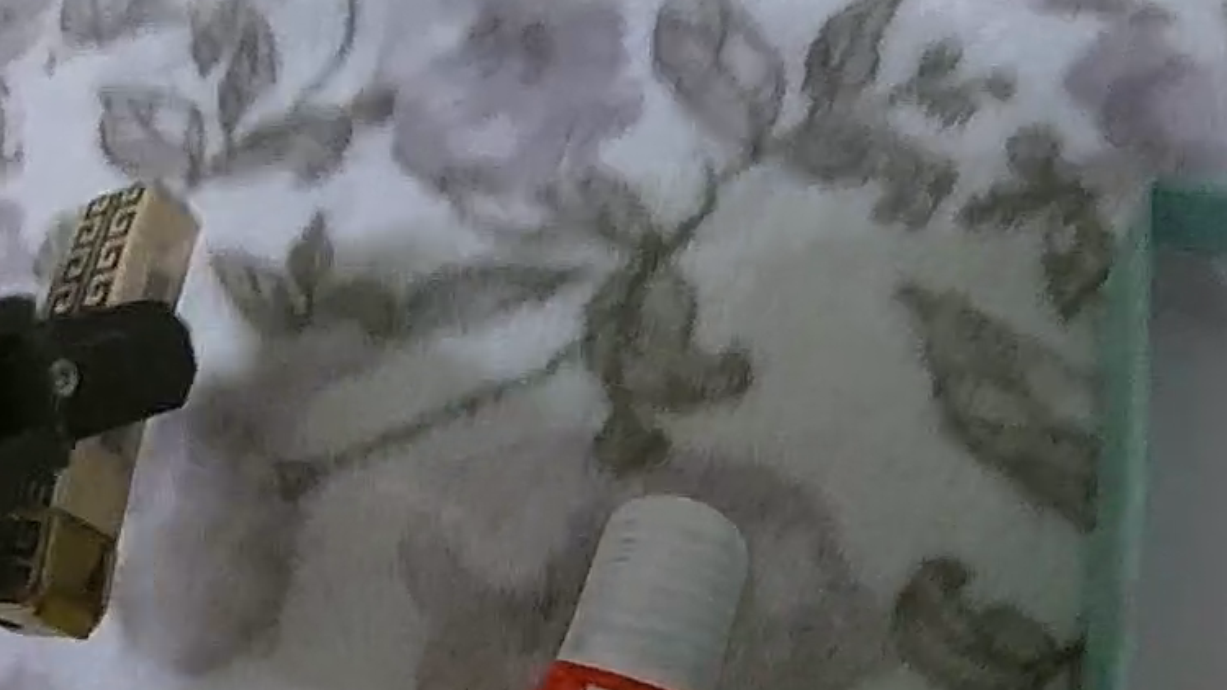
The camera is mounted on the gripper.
the white cap physical width - 20 millimeters
lens-to-white cap distance - 129 millimeters
